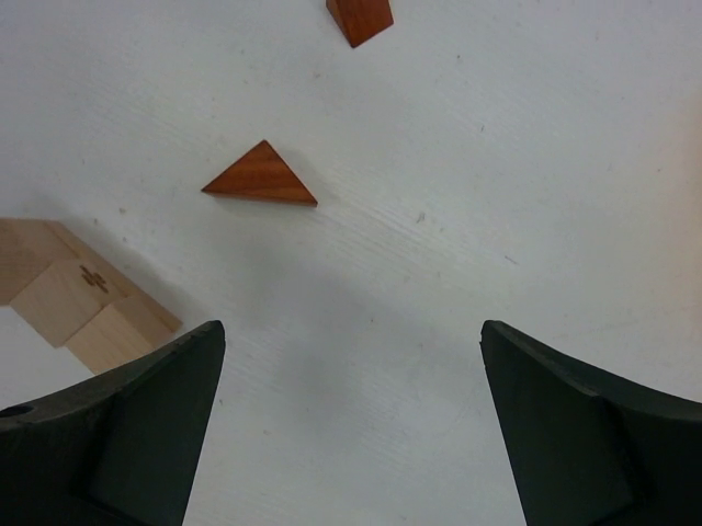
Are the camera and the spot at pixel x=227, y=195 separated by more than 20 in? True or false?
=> False
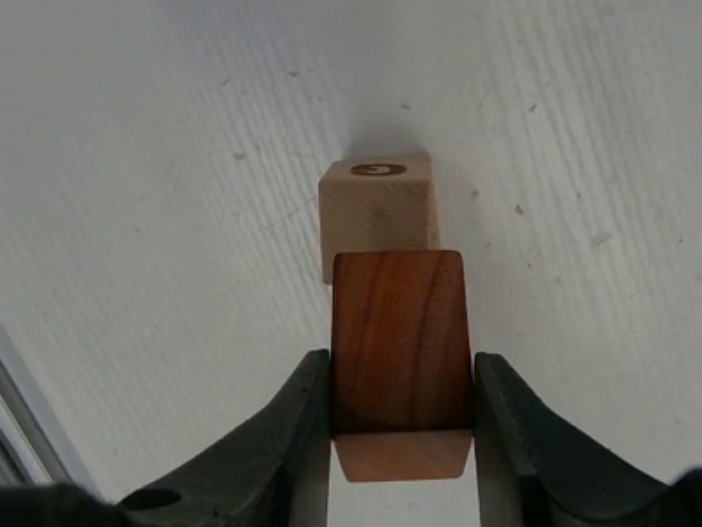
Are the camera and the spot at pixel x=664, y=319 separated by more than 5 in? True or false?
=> True
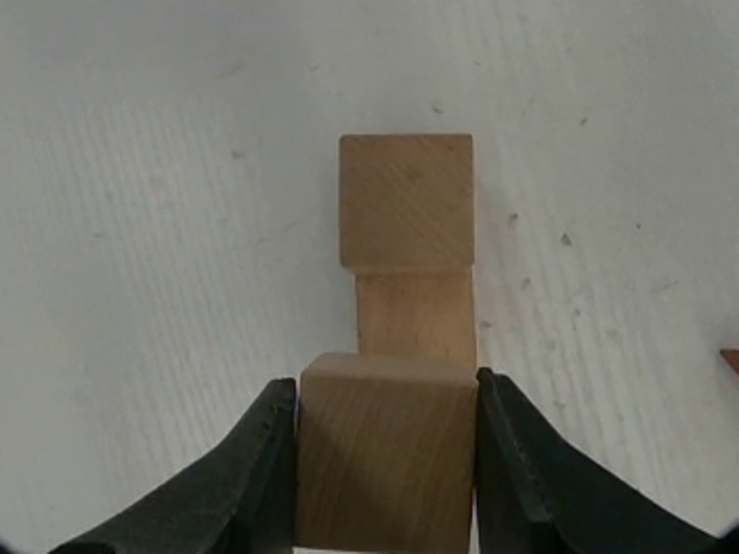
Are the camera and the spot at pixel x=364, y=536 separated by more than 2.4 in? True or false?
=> True
